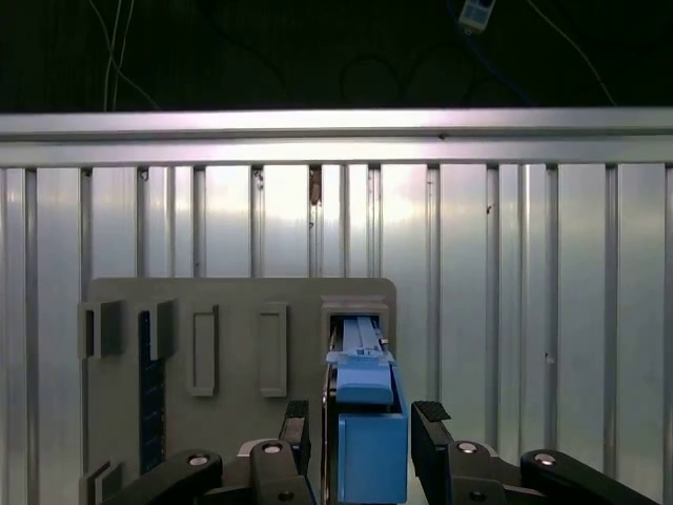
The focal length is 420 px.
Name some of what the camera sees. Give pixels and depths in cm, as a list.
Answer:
- ribbed aluminium table [526, 264]: 28.2 cm
- disk [367, 441]: 13.1 cm

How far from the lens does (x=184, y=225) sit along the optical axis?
0.938ft

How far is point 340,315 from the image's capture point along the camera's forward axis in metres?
0.24

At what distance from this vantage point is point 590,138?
0.913ft

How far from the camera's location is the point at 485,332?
0.28 m

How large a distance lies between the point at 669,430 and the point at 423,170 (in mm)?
243

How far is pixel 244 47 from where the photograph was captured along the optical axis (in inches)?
44.40

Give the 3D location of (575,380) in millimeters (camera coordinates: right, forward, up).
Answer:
(164, 280, -83)

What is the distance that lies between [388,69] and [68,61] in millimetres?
888

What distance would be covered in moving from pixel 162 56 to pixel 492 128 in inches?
44.82

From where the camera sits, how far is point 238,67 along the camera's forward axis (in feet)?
3.70

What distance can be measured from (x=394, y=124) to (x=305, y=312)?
0.458ft

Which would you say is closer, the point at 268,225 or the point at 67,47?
the point at 268,225

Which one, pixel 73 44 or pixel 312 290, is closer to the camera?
pixel 312 290

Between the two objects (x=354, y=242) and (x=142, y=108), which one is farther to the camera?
(x=142, y=108)

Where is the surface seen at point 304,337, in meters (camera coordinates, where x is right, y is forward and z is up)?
(-0.020, 0.274, -0.052)

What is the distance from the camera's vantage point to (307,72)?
3.676ft

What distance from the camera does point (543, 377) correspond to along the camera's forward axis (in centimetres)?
28.1
